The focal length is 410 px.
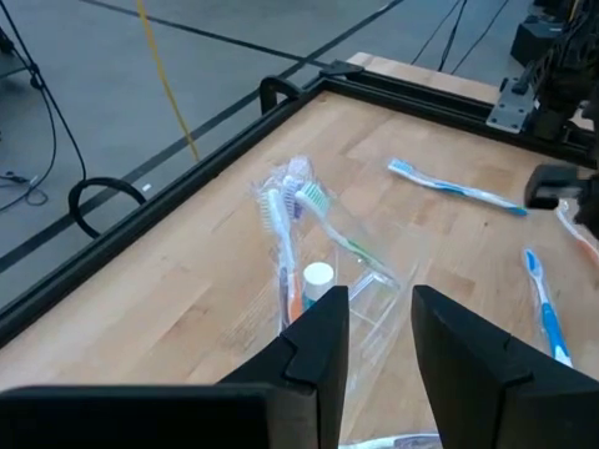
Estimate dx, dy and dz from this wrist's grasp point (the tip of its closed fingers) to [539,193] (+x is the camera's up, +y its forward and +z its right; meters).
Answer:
(0.047, 0.231, 0.192)

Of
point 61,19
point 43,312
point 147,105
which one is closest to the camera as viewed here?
point 43,312

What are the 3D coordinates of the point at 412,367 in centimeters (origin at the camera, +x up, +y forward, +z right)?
(-12.5, 34.3, 9.9)

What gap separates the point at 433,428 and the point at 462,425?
27.8 centimetres

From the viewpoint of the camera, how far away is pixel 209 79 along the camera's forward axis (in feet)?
8.47

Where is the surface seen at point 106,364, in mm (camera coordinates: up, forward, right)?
(-121, 362, -164)

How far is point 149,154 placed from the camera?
6.659 feet

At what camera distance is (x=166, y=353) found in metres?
0.37

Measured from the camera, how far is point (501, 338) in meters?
0.07

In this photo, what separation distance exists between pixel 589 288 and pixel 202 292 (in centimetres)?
39.8

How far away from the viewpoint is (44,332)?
1.273ft

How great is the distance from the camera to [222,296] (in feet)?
1.34

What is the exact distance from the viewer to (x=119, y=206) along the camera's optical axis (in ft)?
5.73

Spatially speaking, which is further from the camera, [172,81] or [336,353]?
[172,81]

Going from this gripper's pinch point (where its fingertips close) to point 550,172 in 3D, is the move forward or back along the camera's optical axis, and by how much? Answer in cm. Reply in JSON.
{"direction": "forward", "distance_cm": 21.4}

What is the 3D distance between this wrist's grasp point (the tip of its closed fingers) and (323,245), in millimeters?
342

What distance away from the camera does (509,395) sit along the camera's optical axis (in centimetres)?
5.3

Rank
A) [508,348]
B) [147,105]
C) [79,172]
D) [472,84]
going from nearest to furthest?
[508,348], [472,84], [79,172], [147,105]

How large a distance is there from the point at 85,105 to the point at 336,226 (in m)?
2.36

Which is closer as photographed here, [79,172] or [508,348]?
[508,348]

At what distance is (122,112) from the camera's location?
231.2 cm

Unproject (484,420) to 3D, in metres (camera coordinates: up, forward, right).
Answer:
(-0.031, 0.061, 0.029)

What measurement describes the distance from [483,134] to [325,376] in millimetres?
614

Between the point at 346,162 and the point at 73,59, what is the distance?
2.88 metres

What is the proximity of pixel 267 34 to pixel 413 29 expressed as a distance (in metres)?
1.16

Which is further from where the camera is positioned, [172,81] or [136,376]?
[172,81]

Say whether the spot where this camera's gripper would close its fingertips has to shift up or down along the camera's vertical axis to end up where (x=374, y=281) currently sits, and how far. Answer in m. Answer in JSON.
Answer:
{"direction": "down", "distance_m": 0.038}
